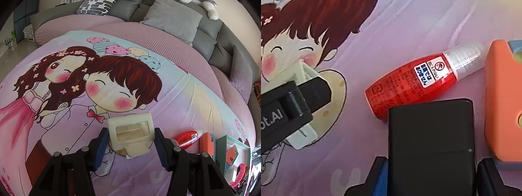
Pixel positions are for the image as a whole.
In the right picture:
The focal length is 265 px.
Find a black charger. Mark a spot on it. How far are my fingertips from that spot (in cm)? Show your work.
Where the fingertips would meet: at (433, 168), depth ≈ 12.9 cm
Black charger: at (431, 156), depth ≈ 11.2 cm
Forward = object depth - fingertip depth = 11.2 - 12.9 = -1.7 cm
Right of the fingertips ≈ -0.1 cm
Down from the fingertips ≈ -1.0 cm
Straight-line distance = √(forward² + right² + down²) = √((-1.7)² + (-0.1)² + (-1.0)²) = 2.0 cm
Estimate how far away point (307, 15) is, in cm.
24.1
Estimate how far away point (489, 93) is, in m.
0.131
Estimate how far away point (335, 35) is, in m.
0.212
